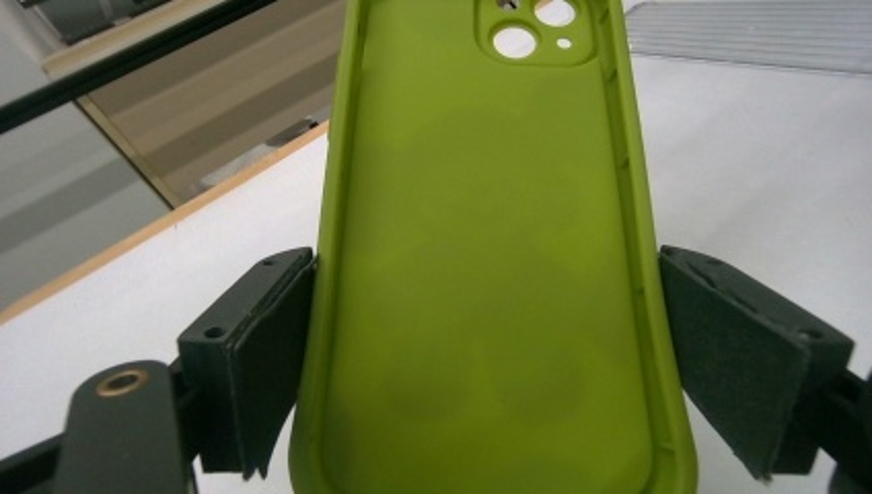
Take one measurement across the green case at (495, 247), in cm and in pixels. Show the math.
True span ≈ 6.7 cm
Edge pixels: (319, 247), (655, 247)
Span in the image = 655 - 319 = 336 px
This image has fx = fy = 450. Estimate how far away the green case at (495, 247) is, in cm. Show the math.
Depth = focal length * true span / span in the image = 450 * 6.7 / 336 = 9.0 cm
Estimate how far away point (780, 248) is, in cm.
17.7
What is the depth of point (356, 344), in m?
0.087
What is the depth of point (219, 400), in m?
0.061
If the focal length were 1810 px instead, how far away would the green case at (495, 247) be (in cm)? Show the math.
Depth = focal length * true span / span in the image = 1810 * 6.7 / 336 = 36.1 cm
